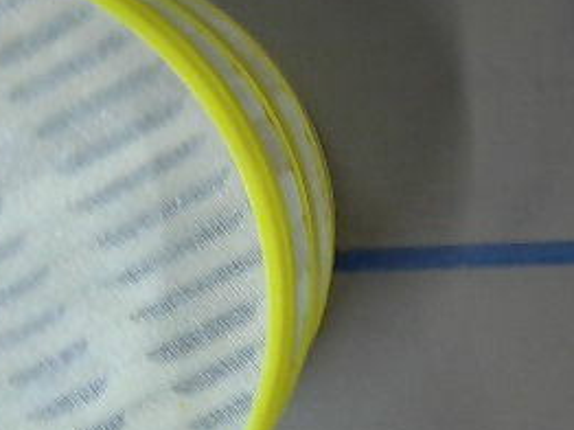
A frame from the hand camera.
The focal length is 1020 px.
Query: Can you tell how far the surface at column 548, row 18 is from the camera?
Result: That's 0.399 metres.
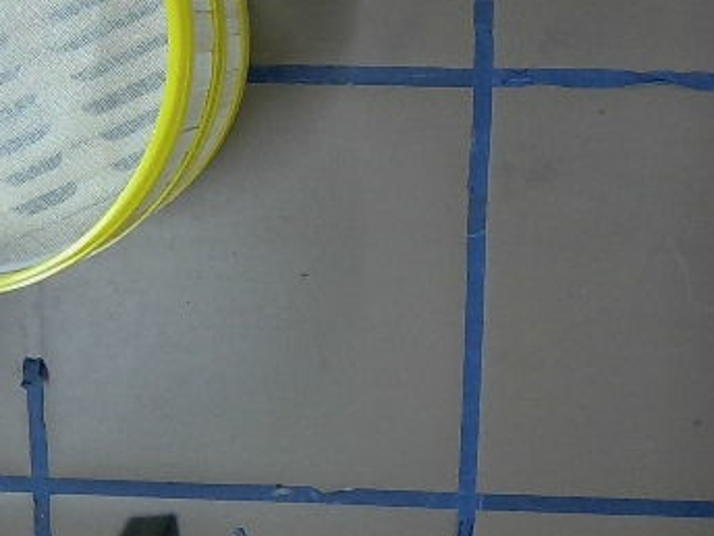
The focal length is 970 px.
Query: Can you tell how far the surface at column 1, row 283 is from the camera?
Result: That's 0.417 metres.
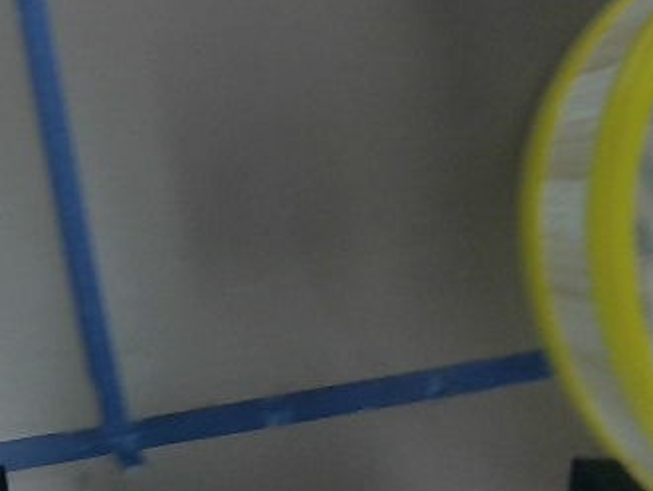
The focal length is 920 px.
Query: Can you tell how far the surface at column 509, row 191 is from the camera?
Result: That's 0.319 metres.
